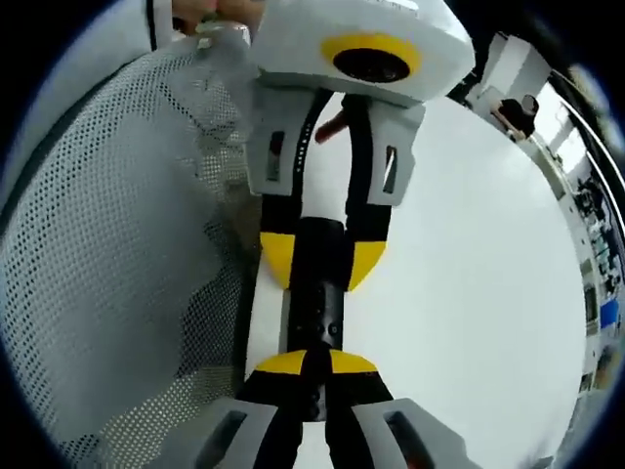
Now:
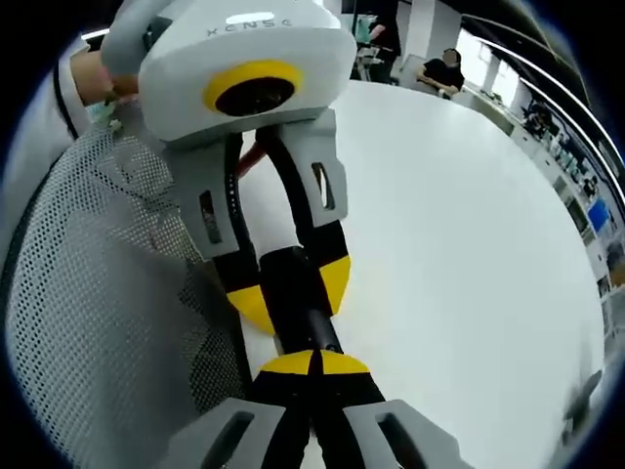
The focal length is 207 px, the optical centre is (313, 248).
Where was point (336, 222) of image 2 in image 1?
[388, 207]
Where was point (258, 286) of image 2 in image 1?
[293, 236]
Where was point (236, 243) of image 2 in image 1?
[290, 189]
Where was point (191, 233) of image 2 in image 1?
[251, 163]
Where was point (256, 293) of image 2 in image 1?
[288, 242]
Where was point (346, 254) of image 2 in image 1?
[383, 240]
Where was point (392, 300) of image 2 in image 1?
[403, 300]
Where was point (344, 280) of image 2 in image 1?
[371, 264]
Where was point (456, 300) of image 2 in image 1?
[457, 325]
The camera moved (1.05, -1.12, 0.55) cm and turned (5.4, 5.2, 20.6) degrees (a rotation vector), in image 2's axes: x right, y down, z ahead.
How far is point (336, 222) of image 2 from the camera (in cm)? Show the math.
Match in image 1: (388, 207)
Lens distortion: small
Corrected for the turn = (388, 207) rotated by (-5.4, -5.2, -20.6) degrees = (352, 208)
Shift in x = 352 - 336 = 16 px
Pixels from centre = 352 - 313 = 39 px
Depth = (focal length × move right - pixels from centre × move ahead) / shift = (207 × 1.05 - 39 × 0.55) / 16 = (217.35 - 21.45) / 16 = 195.9 / 16 = 12.2 cm
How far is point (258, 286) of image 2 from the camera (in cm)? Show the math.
Match in image 1: (293, 236)
Lens distortion: small
Corrected for the turn = (293, 236) rotated by (-5.4, -5.2, -20.6) degrees = (275, 266)
Shift in y = 266 - 286 = -20 px
Pixels from centre = 266 - 248 = 18 px
Depth = (focal length × move down - pixels from centre × move ahead) / shift = (207 × (-1.12) - 18 × 0.55) / (-20) = (-231.84 - 9.9) / (-20) = -241.74 / (-20) = 12.1 cm
